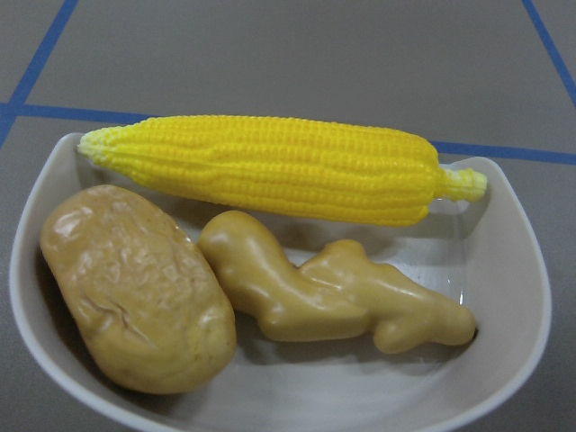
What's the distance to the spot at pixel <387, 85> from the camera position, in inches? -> 12 inches.
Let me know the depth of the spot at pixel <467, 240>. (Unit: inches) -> 9 inches.
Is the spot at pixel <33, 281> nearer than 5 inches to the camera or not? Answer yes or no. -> No.
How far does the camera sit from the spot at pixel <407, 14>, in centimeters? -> 36 centimeters.
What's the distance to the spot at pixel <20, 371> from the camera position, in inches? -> 7 inches.
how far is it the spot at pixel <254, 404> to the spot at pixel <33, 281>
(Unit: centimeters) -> 10 centimeters.
